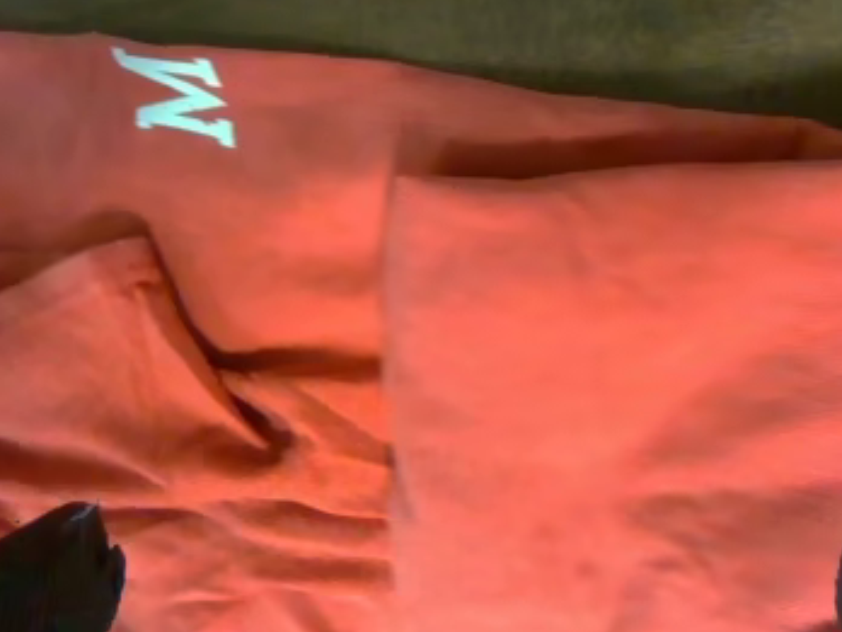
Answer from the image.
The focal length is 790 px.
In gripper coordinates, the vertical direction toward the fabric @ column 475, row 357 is down.
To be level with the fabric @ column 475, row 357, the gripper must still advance 0.10 meters.
